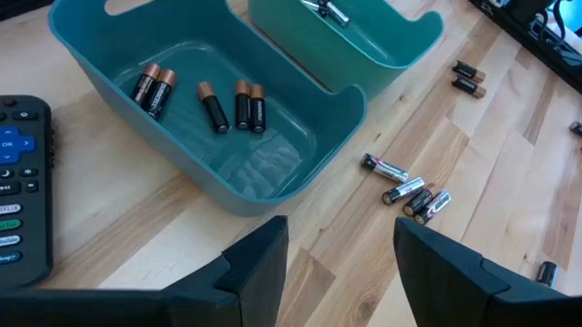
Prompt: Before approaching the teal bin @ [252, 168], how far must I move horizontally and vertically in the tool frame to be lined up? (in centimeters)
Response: 6.7 cm left, 3.3 cm down

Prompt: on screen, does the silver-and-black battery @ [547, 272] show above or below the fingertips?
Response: below

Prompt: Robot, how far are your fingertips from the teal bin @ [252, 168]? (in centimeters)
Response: 18.6 cm

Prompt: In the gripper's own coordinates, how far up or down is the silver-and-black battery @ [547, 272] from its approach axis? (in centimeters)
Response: 15.7 cm down

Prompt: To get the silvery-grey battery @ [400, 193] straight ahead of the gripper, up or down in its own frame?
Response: down

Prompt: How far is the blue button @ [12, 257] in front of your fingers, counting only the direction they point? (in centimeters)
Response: 6.2 cm

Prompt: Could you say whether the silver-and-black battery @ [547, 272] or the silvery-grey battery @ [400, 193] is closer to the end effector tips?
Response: the silvery-grey battery

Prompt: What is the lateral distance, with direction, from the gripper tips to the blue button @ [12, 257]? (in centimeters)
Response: 19.0 cm left

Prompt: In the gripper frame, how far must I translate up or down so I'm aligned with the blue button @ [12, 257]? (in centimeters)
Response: 5.2 cm down

